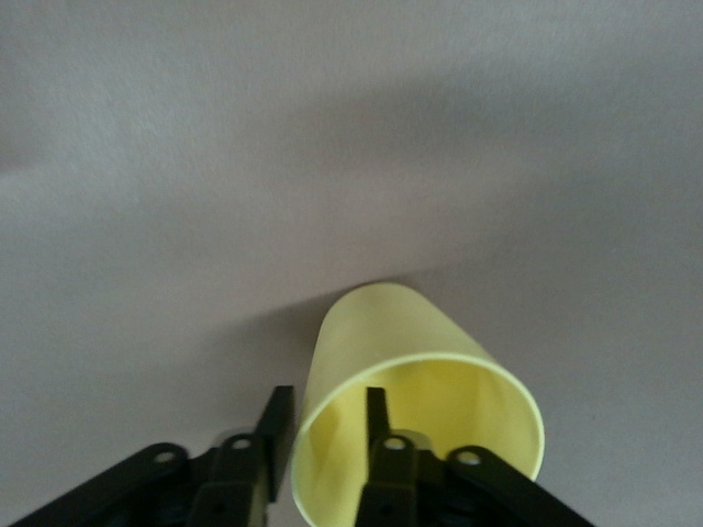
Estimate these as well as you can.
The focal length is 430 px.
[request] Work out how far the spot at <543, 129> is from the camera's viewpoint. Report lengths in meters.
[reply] 0.178
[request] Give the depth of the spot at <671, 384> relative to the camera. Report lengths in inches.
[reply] 9.0
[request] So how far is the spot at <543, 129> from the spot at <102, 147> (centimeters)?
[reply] 17.8
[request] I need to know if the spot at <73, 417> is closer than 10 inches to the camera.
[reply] yes
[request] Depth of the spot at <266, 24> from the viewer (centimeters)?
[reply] 15.6
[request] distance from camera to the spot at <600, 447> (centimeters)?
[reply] 23.9
